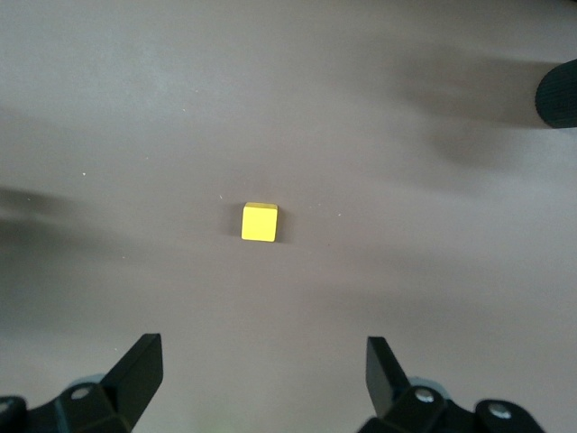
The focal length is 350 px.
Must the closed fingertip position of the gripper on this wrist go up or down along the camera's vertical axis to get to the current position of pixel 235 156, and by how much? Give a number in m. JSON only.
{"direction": "up", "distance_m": 0.156}

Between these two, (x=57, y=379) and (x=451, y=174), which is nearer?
(x=451, y=174)

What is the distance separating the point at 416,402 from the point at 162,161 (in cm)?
52.7

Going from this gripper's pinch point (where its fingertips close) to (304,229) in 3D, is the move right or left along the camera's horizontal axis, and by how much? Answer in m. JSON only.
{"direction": "right", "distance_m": 0.033}

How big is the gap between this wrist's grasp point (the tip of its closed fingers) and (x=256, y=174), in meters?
0.41

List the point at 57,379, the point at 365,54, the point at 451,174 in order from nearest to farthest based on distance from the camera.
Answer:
the point at 365,54
the point at 451,174
the point at 57,379

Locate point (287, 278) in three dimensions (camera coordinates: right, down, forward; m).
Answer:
(-0.006, 0.101, 0.587)

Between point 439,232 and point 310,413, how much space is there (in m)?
0.40

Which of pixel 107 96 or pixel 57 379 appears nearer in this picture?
pixel 107 96

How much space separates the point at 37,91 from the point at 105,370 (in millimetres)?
479

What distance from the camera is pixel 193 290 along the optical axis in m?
0.59

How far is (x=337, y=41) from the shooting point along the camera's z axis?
1.691 ft

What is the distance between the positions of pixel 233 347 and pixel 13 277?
390mm

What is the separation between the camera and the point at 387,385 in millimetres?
116

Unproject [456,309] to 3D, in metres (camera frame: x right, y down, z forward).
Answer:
(0.287, 0.159, 0.599)

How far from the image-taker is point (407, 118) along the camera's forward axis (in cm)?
53.7

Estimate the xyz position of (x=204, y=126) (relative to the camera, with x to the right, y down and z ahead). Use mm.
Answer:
(-134, -141, 538)

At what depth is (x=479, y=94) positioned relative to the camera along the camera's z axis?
1.739 feet

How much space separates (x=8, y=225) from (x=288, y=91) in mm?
505

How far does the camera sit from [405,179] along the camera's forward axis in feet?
1.82

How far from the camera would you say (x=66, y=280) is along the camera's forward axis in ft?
1.93

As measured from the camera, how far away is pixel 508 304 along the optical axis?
1.960 feet

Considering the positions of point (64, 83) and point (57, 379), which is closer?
point (64, 83)

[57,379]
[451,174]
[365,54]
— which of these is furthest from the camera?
[57,379]

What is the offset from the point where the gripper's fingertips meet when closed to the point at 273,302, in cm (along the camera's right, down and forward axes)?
(-1.8, 8.5, 43.2)

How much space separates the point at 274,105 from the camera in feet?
1.75

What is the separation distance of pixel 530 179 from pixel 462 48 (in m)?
0.23
